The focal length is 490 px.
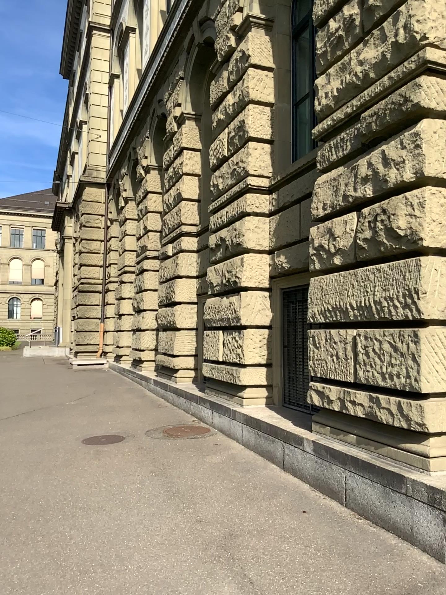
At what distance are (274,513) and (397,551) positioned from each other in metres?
0.91

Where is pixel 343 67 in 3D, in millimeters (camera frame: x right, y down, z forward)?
(1143, -2098, 4645)

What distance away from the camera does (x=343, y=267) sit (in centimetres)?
432

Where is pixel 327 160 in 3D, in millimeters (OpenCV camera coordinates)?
(1015, -1257, 4762)

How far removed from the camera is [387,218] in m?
3.79

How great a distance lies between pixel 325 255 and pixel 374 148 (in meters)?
1.04

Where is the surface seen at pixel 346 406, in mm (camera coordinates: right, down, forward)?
(1060, 988, 4227)

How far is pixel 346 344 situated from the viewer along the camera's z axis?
13.8 feet

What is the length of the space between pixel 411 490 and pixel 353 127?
2995 millimetres

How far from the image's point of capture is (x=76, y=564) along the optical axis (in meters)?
3.04

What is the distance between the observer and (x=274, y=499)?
3986mm

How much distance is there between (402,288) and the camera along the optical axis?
3.60 meters

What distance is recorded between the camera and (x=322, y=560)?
10.1 feet

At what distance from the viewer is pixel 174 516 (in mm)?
3727

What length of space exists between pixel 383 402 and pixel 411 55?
2648 millimetres

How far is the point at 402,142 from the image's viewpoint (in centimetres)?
377

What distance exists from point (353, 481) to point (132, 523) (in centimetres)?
171

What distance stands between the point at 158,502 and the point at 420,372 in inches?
88.7
